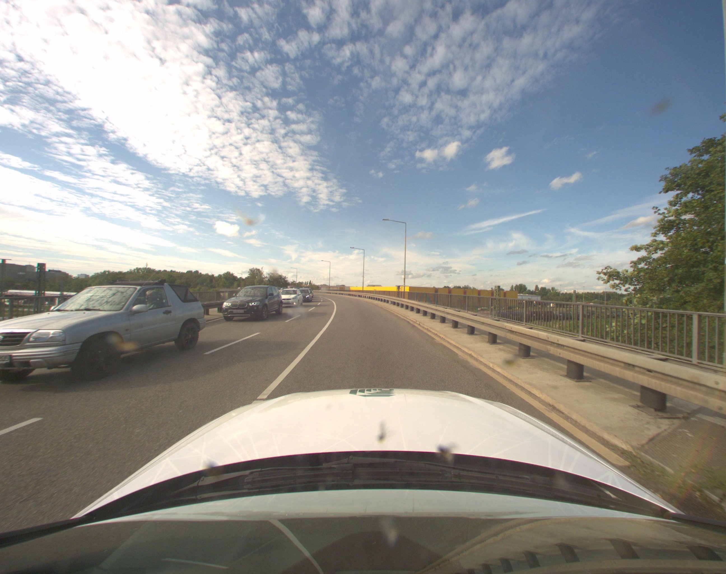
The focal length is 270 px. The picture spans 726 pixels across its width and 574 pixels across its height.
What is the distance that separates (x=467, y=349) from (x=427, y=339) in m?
1.57

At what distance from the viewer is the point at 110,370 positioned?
4.80 meters

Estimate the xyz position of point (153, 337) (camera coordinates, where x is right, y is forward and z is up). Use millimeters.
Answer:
(-4568, 5772, -1093)

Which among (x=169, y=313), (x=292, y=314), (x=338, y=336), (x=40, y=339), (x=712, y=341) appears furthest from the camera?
(x=292, y=314)

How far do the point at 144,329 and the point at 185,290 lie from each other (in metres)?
1.74

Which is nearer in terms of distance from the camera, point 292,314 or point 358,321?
point 358,321

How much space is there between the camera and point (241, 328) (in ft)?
33.7

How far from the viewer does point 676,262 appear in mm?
6802

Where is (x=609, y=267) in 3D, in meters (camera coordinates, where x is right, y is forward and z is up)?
(10.26, 11.56, 0.76)

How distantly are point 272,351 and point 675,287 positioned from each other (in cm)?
1030

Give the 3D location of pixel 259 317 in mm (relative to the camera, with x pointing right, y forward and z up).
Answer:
(-5126, 12871, -1506)

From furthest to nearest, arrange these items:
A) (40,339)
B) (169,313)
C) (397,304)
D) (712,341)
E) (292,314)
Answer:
(397,304) → (292,314) → (169,313) → (712,341) → (40,339)

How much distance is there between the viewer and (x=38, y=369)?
194 inches

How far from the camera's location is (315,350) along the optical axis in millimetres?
6583

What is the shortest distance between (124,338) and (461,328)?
8.77 m

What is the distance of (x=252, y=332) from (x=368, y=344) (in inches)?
178

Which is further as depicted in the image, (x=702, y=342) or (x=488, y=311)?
(x=488, y=311)

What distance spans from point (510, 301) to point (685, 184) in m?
5.61

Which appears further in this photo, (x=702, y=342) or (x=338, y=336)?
(x=338, y=336)

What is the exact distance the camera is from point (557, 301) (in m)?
8.27

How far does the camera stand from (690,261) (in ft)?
21.3

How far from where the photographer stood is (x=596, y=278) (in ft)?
39.8

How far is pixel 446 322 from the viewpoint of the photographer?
10.8m
